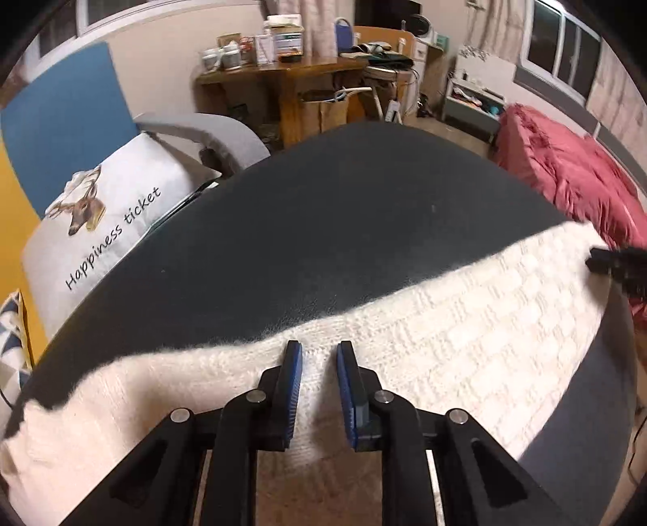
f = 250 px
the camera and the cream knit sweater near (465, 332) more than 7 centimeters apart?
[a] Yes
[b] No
a

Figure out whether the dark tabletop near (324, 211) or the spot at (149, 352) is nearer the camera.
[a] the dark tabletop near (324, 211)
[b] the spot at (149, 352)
b

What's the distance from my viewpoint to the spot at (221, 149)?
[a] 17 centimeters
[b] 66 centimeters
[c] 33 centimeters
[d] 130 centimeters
c

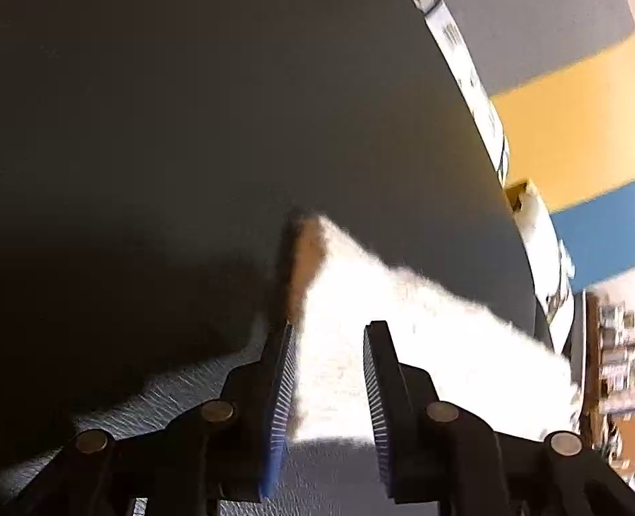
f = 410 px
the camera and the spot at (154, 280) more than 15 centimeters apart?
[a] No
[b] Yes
a

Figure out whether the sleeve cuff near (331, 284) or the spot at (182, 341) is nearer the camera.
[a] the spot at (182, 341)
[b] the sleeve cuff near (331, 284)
a

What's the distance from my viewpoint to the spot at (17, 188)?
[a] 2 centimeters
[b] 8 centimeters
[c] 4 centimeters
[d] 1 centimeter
b

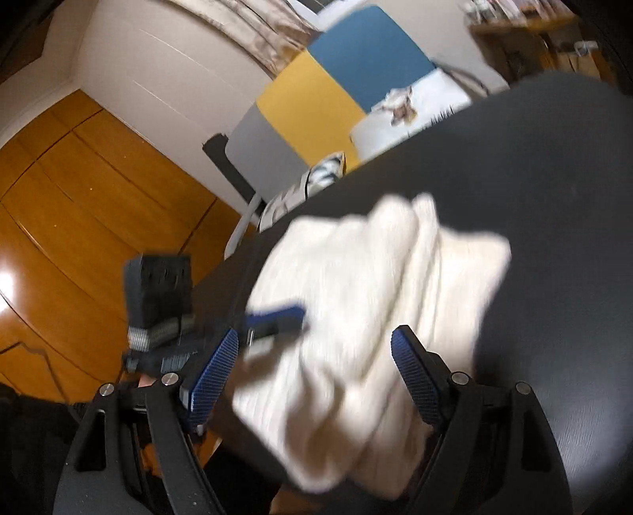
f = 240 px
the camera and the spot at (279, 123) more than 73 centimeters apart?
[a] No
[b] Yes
b

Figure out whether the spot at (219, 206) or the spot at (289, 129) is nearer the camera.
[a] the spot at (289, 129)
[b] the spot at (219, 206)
a

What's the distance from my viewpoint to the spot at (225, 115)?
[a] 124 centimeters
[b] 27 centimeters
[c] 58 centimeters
a

